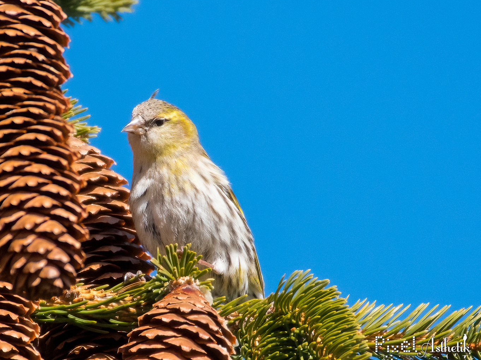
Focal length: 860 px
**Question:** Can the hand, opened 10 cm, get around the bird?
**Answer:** yes

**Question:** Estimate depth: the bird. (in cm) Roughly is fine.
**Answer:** Estimated at 34 cm.

